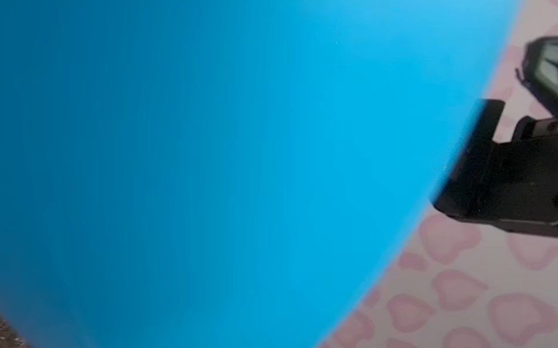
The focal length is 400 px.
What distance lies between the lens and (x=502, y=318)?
64.7 cm

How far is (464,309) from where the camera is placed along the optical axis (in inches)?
26.02

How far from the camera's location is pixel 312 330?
0.066m

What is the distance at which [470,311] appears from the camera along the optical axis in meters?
0.658

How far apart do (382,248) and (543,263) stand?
2.121 ft

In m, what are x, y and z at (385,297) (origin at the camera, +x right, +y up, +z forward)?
(0.159, -0.187, 0.697)

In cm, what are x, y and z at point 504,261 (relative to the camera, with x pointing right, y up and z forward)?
(29.1, -11.4, 63.7)

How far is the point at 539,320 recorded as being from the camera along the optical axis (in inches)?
24.91

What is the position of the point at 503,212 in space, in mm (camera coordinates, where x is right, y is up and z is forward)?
(113, -20, 250)

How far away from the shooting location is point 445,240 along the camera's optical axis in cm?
65.7

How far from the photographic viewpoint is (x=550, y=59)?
16.6 centimetres

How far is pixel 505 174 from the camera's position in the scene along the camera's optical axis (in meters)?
0.271

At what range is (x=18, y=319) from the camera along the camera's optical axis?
0.168 feet
